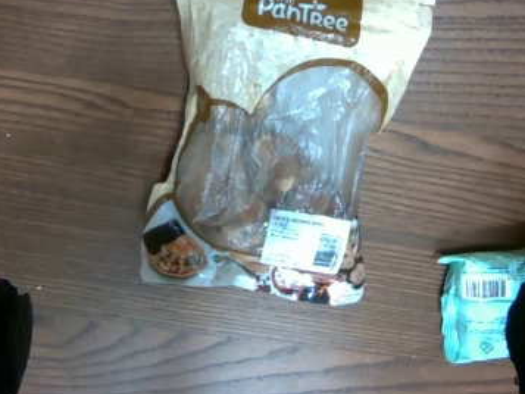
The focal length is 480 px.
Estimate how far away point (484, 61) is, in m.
0.317
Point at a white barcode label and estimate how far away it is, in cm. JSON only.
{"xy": [481, 285], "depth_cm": 30.9}
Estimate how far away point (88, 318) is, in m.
0.329
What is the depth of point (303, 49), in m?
0.279
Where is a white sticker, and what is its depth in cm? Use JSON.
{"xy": [305, 241], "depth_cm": 28.9}
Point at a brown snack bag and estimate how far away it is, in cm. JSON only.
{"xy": [305, 18], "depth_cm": 27.8}
